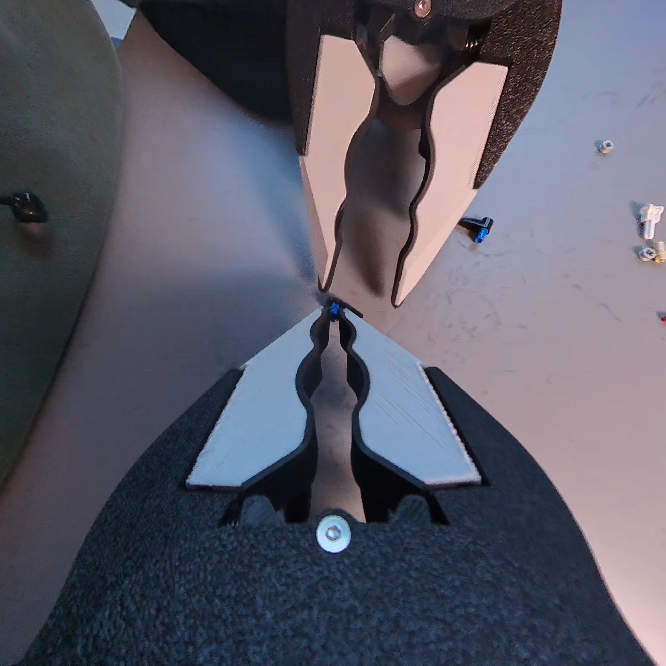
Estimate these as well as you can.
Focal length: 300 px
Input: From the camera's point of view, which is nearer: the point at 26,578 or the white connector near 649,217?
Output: the point at 26,578
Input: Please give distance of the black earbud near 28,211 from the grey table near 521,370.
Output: approx. 10.3 inches
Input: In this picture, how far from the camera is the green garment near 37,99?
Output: approx. 6.1 inches
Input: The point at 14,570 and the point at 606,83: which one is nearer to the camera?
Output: the point at 14,570
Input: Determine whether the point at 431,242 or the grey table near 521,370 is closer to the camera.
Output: the point at 431,242
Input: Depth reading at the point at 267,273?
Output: approx. 7.3 inches
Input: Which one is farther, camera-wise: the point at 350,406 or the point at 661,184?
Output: the point at 661,184
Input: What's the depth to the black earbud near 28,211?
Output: approx. 5.7 inches
